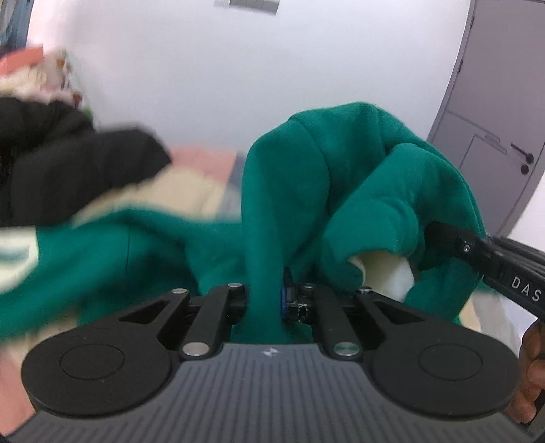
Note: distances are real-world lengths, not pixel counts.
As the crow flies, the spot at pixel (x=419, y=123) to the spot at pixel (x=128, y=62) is 1950 mm.
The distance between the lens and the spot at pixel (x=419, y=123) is 1497 mm.
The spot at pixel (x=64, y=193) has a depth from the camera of 305 mm.
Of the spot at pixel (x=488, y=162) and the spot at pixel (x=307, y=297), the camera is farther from the spot at pixel (x=488, y=162).
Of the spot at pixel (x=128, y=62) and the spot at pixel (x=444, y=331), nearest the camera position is the spot at pixel (x=444, y=331).
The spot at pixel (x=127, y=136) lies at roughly 415 mm from the camera.
